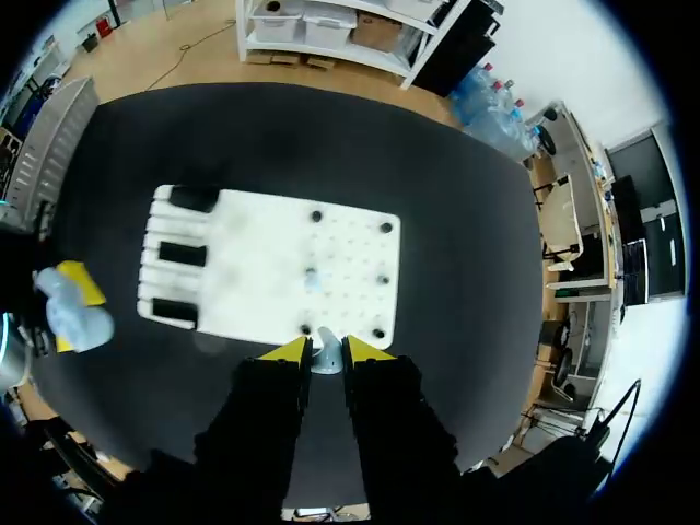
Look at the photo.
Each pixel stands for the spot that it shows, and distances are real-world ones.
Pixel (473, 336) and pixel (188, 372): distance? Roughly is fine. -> 38 cm
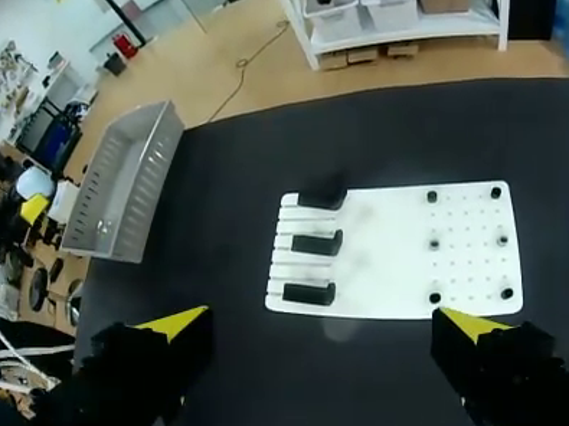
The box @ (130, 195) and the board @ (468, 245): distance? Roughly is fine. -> 51 cm
